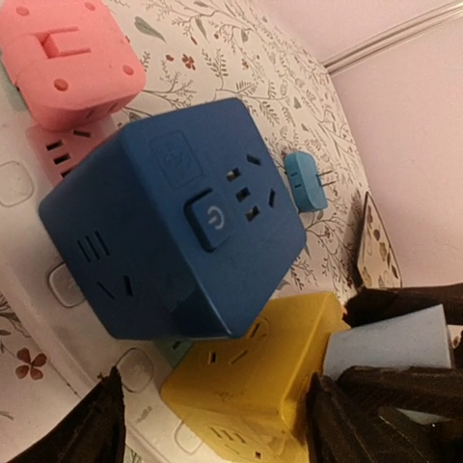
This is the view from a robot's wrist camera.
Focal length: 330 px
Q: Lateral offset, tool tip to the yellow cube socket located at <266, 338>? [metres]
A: 0.019 metres right
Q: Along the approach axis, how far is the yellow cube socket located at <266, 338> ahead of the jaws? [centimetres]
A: 2.5 centimetres
